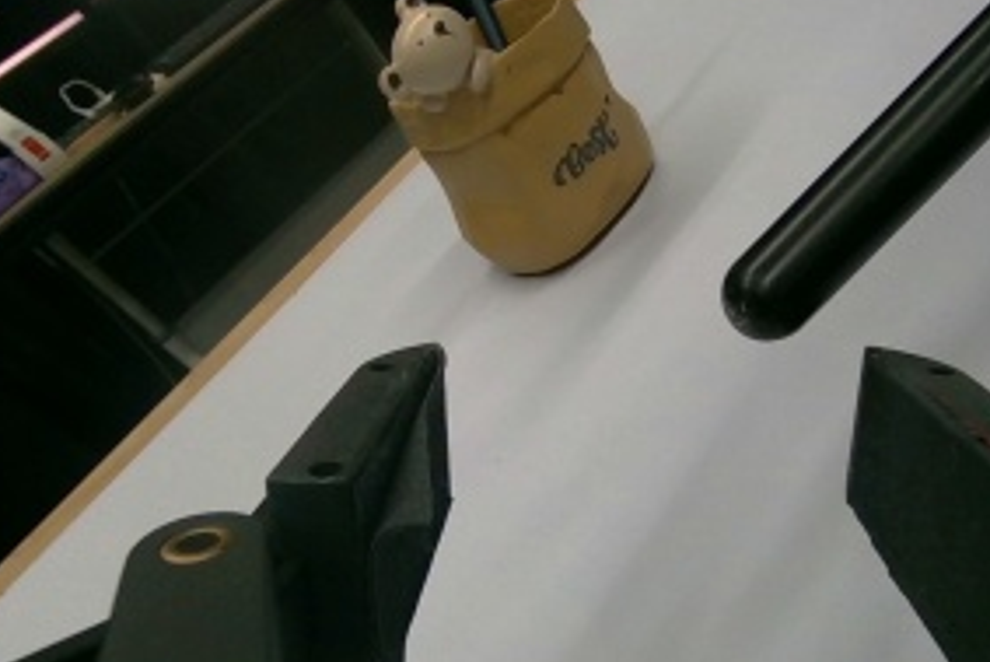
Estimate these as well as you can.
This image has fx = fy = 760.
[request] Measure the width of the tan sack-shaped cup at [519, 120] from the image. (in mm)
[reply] To grasp the tan sack-shaped cup at [519, 120], the gripper must open about 71 millimeters.
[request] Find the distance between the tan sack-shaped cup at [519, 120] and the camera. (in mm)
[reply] The tan sack-shaped cup at [519, 120] lies at roughly 258 millimeters from the camera.
